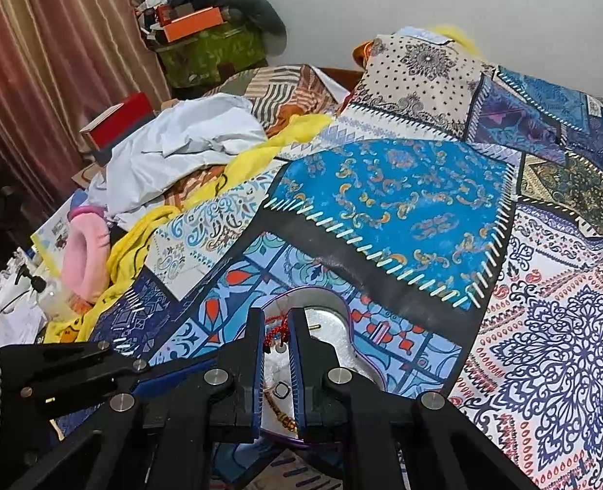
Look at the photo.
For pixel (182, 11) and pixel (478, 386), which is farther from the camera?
Pixel (182, 11).

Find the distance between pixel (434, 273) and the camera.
About 22.3 cm.

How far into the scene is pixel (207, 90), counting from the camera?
About 136.9 cm.

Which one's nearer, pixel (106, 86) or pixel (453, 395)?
Pixel (453, 395).

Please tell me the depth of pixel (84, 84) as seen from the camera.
About 113.3 cm.

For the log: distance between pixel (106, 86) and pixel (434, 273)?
About 179.5 cm.

